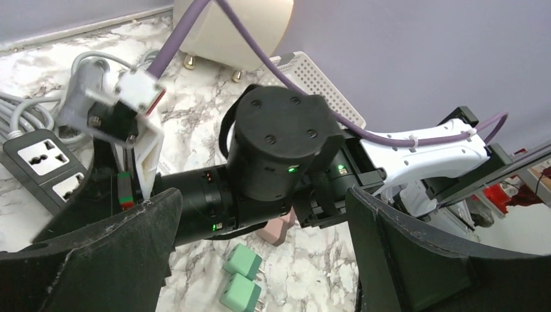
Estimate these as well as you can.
From the viewpoint of this photo, pixel (494, 67) is 0.727 m away.
Of pixel (344, 112) and pixel (144, 273), the one with the larger depth is pixel (344, 112).
The estimated depth of pixel (328, 36) from the camera is 0.806 m.
